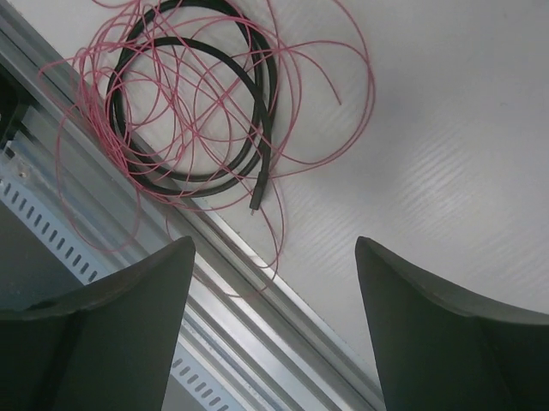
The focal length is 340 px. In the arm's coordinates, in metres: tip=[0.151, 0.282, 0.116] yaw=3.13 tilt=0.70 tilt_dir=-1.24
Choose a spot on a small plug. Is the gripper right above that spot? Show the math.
Small plug: pixel (256, 195)
Spot straight below the gripper: (313, 201)
Error right in the image ~ -0.041 m
Error up in the image ~ 0.005 m
Image right, in the arm's axes = (cos(yaw), sin(yaw)) = (cos(3.13), sin(3.13)) = (-1.000, 0.012)
Image up, in the arm's axes = (-sin(yaw), cos(yaw)) = (-0.012, -1.000)
Move = error right * image right + error up * image up = -0.041 * (-1.000, 0.012) + 0.005 * (-0.012, -1.000) = (0.041, -0.005) m
New position = tip + move = (0.151, 0.282) + (0.041, -0.005) = (0.192, 0.277) m
Length of the move = sqrt(0.041**2 + (-0.005)**2) = 0.041 m
Lined up (within 0.02 m)? 0.041 >= 0.02, so no
